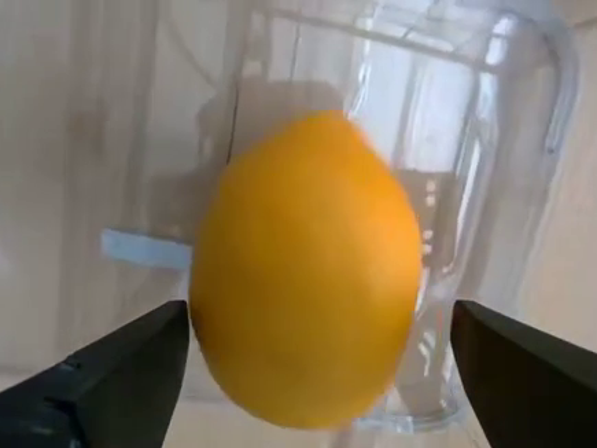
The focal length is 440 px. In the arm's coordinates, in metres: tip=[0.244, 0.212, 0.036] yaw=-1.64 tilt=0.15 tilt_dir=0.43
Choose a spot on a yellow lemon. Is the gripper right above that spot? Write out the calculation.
Yellow lemon: at (306, 268)
Going straight down, the gripper lands at: (324, 323)
Offset right in the image ≈ -0.004 m
Offset up in the image ≈ 0.016 m
Image right, in the arm's axes = (cos(yaw), sin(yaw)) = (cos(-1.64), sin(-1.64)) = (-0.069, -0.998)
Image up, in the arm's axes = (-sin(yaw), cos(yaw)) = (0.998, -0.069)
Move = offset right · image right + offset up · image up = -0.004 · (-0.069, -0.998) + 0.016 · (0.998, -0.069) = (0.016, 0.003) m
New position = tip + move = (0.244, 0.212) + (0.016, 0.003) = (0.260, 0.215) m
Distance to move = √(0.016² + 0.003²) = 0.016 m
Lined up (within 0.02 m)? 0.016 < 0.02, so yes
